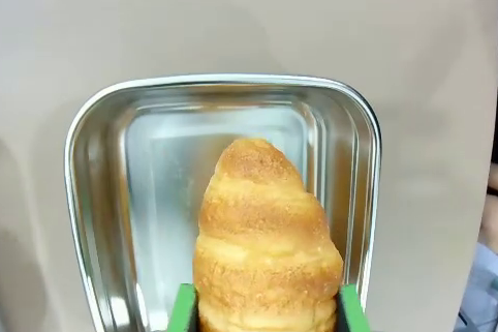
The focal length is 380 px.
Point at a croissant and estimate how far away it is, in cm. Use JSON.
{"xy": [267, 265], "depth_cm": 12.0}
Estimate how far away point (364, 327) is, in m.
0.114
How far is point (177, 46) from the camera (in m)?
0.174
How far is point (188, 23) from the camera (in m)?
0.171
